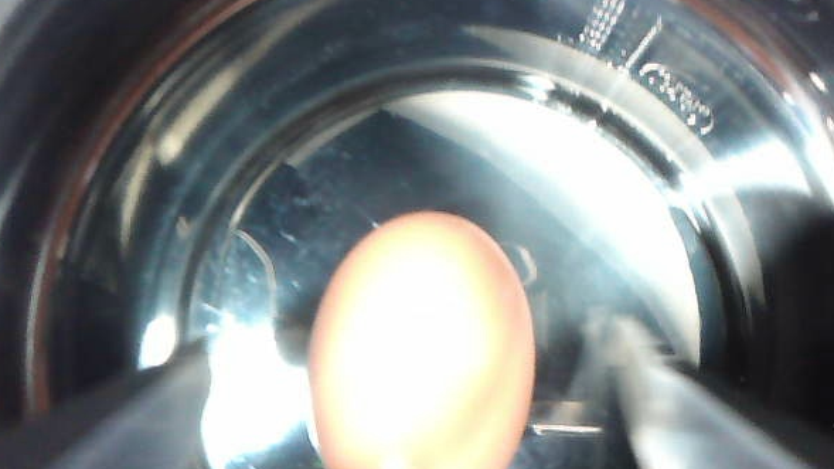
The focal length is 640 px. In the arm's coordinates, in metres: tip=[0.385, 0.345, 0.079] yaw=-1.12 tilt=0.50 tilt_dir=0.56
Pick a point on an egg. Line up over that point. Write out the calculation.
Egg: pixel (422, 363)
Where the gripper would land: (422, 349)
Gap right in the image: about 0.001 m
Gap up in the image: about 0.000 m
Image right, in the arm's axes = (cos(yaw), sin(yaw)) = (cos(-1.12), sin(-1.12)) = (0.436, -0.900)
Image up, in the arm's axes = (-sin(yaw), cos(yaw)) = (0.900, 0.436)
Move = gap right * image right + gap up * image up = 0.001 * (0.436, -0.900) + 0.000 * (0.900, 0.436) = (0.000, -0.001) m
New position = tip + move = (0.385, 0.345) + (0.000, -0.001) = (0.385, 0.344) m
Distance to move = sqrt(0.000^2 + (-0.001)^2) = 0.001 m
Lined up to begin with (within 0.02 m)? 0.001 < 0.02, so yes
